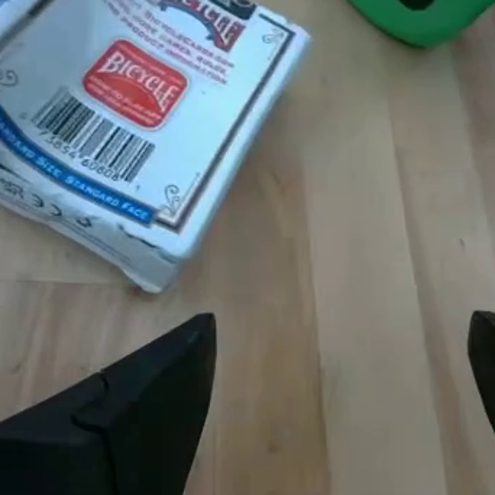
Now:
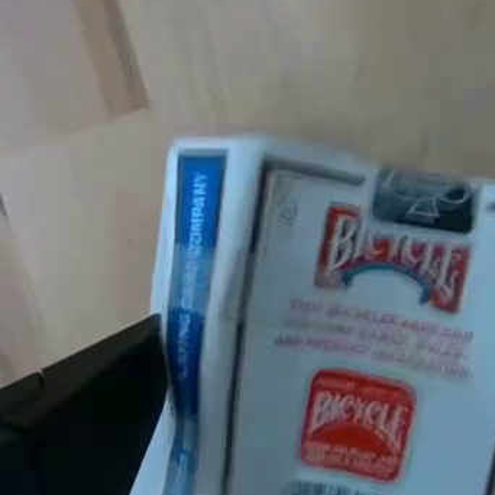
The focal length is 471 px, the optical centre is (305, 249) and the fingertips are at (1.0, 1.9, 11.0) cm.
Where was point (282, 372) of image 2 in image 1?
[96, 22]
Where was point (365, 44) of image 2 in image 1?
out of view
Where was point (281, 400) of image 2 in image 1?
[86, 37]
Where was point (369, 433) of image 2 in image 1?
[144, 94]
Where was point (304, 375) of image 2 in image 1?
[110, 35]
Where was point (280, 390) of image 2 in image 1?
[88, 30]
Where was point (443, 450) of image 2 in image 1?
[195, 121]
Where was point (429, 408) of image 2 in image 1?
[192, 95]
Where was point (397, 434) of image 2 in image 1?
[165, 101]
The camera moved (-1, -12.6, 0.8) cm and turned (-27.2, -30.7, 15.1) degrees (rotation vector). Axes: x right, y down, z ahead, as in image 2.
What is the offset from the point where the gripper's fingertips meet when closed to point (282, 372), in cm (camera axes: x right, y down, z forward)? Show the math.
Match in image 1: (96, 22)
Lens distortion: small
With the camera's turn undone = (96, 22) rotated by (27.2, 30.7, -15.1) degrees = (239, -243)
Parallax in y = -243 - 372 = -615 px
Pixels from centre = -243 - 249 = -492 px
Depth = (focal length * move down - pixels from centre * move ahead) / parallax = (471 * (-12.6) - (-492) * 0.8) / (-615) = (-5934.6 - (-393.6)) / (-615) = -5541 / (-615) = 9.0 cm
Right of the camera = (x - centre x) * depth / focal length = (282 - 305) * 9.0 / 471 = -0.4 cm
Down from the camera = (y - centre y) * depth / focal length = (372 - 249) * 9.0 / 471 = 2.4 cm
From the fingertips = (right, down, depth) - fingertips = (-0.4, 2.4, 9.0) - (1.0, 1.9, 11.0) = (-1.4, 0.5, -2.0) cm
Between the fingers? yes
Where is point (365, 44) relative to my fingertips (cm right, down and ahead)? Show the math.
Match in image 1: out of view, so can't triangulate
Depth: about 10.5 cm
Right of the camera = (x - centre x) * depth / focal length = (365 - 305) * 10.5 / 471 = 1.3 cm
Down from the camera = (y - centre y) * depth / focal length = (44 - 249) * 10.5 / 471 = -4.6 cm
From the fingertips = (right, down, depth) - fingertips = (1.3, -4.6, 10.5) - (1.0, 1.9, 11.0) = (0.3, -6.5, -0.5) cm
Between the fingers? no
